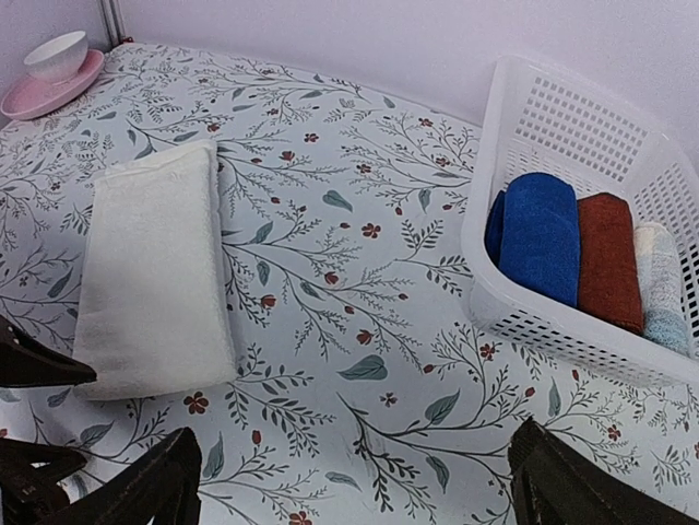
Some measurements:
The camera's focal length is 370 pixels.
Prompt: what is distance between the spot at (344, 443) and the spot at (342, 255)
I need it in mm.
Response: 150 millimeters.

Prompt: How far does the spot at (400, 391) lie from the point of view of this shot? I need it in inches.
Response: 9.7 inches.

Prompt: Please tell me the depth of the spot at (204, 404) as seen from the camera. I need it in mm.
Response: 228 millimeters.

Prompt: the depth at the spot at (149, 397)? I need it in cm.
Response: 22.4 centimeters.

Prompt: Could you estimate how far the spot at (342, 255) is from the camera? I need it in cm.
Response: 30.8 centimeters.

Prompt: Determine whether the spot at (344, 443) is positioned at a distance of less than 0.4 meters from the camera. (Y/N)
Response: Y.

